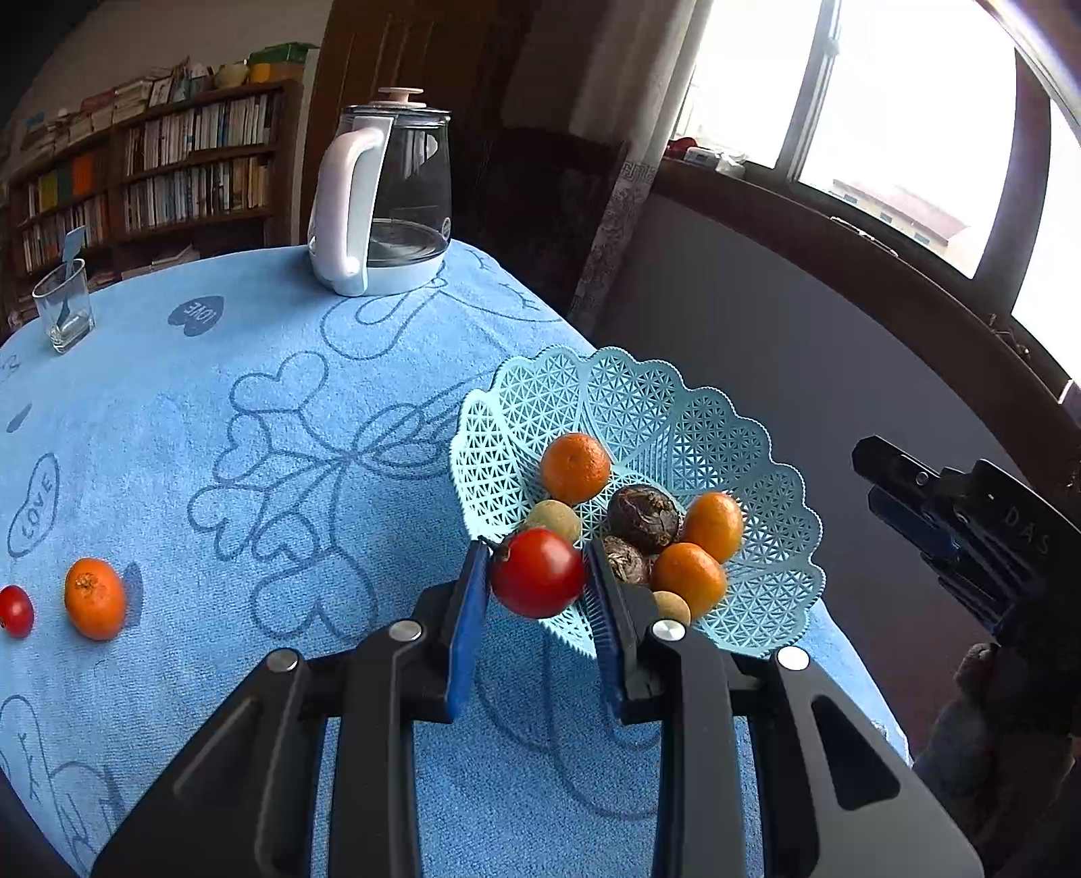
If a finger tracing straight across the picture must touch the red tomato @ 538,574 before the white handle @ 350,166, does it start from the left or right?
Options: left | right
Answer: right
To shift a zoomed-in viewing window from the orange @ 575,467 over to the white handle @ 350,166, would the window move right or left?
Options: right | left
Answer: left
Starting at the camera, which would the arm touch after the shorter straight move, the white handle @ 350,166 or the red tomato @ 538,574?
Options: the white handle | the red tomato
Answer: the red tomato
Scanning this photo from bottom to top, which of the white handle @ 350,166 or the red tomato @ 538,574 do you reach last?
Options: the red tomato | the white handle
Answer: the white handle
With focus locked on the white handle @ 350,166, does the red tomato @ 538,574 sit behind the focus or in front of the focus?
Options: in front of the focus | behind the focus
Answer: in front of the focus
